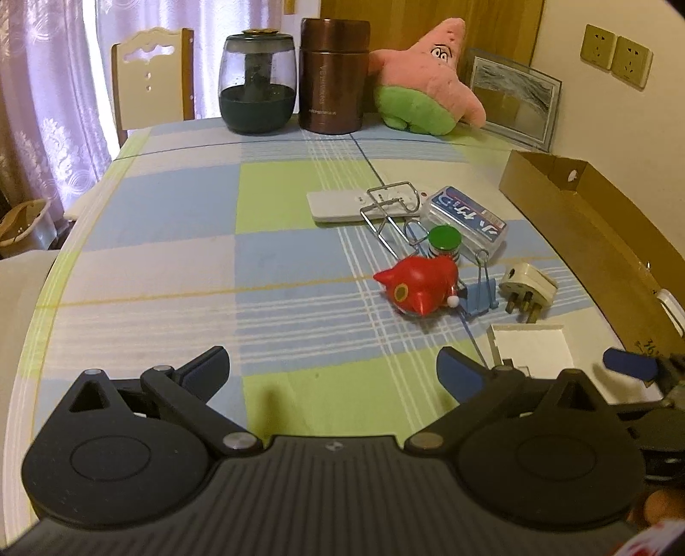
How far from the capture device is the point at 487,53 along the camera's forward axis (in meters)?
0.482

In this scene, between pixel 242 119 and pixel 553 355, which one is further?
pixel 242 119

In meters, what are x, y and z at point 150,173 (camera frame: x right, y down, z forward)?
(-0.248, -0.132, 0.365)

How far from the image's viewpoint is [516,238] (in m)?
0.327

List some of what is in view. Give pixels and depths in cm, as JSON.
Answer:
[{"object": "red toy", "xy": [417, 284], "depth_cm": 22.1}, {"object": "counter", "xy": [171, 264], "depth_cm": 26.0}]

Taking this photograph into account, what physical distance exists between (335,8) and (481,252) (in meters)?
0.468

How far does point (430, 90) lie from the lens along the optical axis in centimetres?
43.0

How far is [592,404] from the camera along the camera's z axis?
6.3cm

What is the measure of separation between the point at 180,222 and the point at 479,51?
631 mm

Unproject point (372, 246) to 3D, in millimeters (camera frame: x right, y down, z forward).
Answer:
(36, -24, 300)

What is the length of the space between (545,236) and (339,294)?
27.4 centimetres

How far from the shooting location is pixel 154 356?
0.197m

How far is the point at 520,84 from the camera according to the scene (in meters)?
0.487

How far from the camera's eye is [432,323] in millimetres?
242

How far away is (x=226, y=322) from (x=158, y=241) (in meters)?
0.126

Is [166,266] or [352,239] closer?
[166,266]

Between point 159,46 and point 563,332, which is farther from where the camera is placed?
point 159,46

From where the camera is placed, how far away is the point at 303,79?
1.416ft
